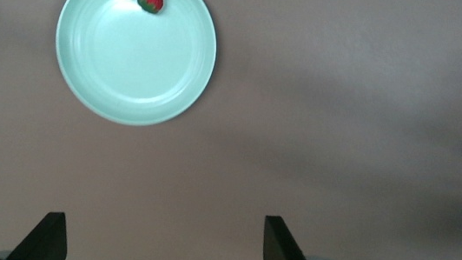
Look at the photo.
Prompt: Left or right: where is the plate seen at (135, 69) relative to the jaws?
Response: left

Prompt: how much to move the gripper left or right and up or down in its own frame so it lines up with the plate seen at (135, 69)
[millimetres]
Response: 59 mm left, 87 mm up

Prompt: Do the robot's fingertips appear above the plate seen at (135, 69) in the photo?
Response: no

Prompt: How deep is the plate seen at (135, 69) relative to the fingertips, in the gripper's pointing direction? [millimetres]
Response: 289 mm

